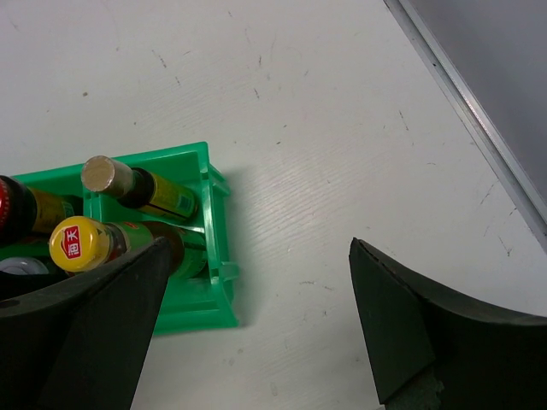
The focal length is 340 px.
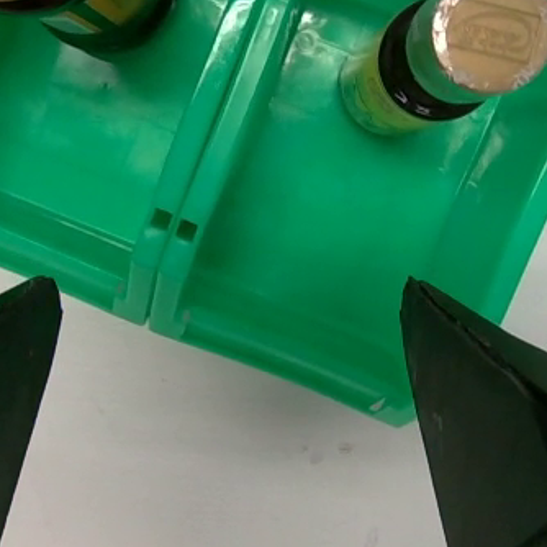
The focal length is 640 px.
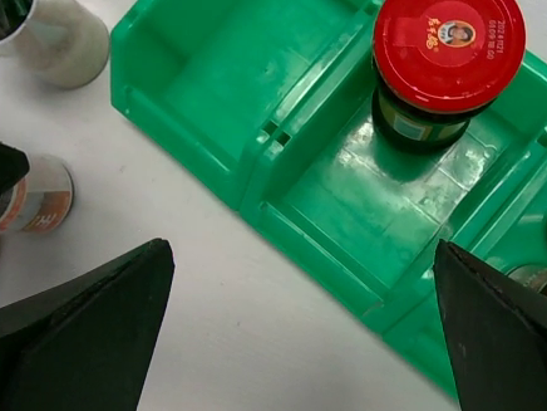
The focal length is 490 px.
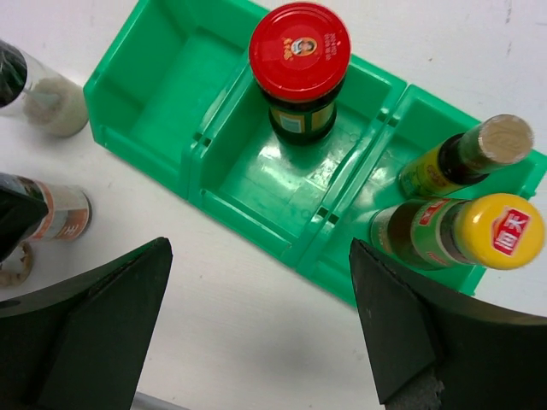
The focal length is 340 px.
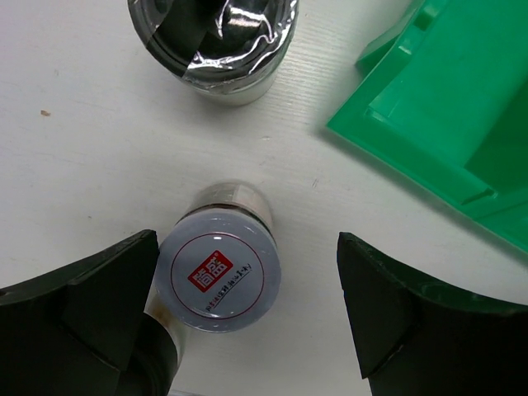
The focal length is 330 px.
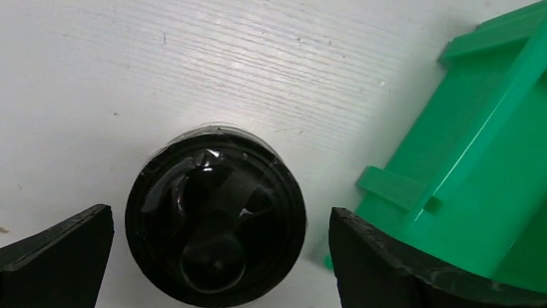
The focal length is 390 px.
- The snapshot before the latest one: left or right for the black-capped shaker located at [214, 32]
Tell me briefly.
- For the black-capped shaker located at [214, 32], it's left.
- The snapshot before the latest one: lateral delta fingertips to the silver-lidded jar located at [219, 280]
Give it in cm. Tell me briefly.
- Best guess: 1.2 cm left.
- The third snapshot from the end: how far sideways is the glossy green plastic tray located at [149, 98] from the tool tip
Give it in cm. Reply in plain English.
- For the glossy green plastic tray located at [149, 98]: 13.1 cm left.
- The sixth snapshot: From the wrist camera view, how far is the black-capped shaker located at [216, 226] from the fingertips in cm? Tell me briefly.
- About 3.8 cm straight-line.
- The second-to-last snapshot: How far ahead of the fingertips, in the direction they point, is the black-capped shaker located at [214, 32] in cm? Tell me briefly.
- 3.8 cm from the fingertips.
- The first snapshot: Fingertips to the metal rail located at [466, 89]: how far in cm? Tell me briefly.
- 36.6 cm, roughly.
